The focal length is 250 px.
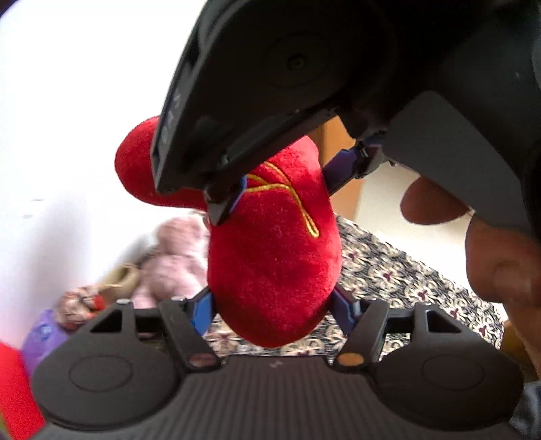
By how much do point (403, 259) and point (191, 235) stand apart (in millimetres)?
258

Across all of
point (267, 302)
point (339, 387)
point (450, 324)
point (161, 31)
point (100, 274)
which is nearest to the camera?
point (339, 387)

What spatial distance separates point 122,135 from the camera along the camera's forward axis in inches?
9.08

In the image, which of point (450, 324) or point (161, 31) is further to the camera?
point (161, 31)

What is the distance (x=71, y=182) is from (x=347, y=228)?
342 mm

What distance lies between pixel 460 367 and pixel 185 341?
0.266 feet

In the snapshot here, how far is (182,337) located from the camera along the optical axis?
71mm

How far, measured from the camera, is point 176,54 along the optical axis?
0.23 metres

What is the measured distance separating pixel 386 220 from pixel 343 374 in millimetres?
1265

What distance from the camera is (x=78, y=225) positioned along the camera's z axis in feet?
0.75

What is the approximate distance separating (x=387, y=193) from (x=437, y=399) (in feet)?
4.67

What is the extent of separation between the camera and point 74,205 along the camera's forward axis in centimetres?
21.5

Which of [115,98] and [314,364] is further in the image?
[115,98]

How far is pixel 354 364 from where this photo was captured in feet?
0.19

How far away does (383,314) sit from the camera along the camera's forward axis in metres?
0.09

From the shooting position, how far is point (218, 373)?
0.176 feet

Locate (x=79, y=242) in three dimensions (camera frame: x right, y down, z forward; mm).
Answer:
(-242, 19, 236)

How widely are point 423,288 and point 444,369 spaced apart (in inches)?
9.68

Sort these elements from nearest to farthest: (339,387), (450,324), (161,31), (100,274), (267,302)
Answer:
(339,387), (450,324), (267,302), (161,31), (100,274)

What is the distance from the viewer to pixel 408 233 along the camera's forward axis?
114.1 cm

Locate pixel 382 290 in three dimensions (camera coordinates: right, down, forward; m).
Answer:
(0.117, 0.071, 0.259)

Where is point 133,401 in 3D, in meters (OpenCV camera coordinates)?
(-0.032, 0.039, 0.039)

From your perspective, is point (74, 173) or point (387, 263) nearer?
point (74, 173)
